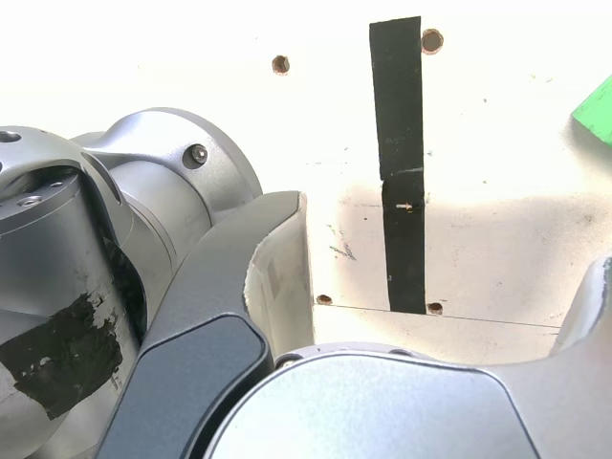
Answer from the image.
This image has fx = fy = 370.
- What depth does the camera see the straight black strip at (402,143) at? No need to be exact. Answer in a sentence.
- I'd estimate 17cm.
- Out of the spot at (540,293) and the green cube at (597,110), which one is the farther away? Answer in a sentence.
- The spot at (540,293) is deeper.
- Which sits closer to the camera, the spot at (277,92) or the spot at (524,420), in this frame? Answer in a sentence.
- The spot at (524,420) sits closer.
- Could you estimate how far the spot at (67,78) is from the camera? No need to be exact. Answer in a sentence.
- I'd estimate 20cm.
